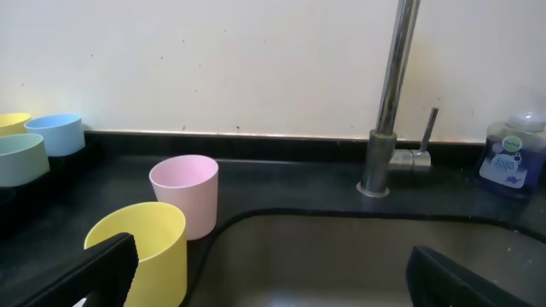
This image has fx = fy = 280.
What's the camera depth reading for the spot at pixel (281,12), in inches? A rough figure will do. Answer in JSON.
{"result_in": 16}

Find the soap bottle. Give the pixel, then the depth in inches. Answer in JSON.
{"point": [509, 158], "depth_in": 16}

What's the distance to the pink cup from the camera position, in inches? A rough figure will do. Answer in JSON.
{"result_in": 11}

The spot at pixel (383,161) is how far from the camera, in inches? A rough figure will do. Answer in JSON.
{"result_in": 15}

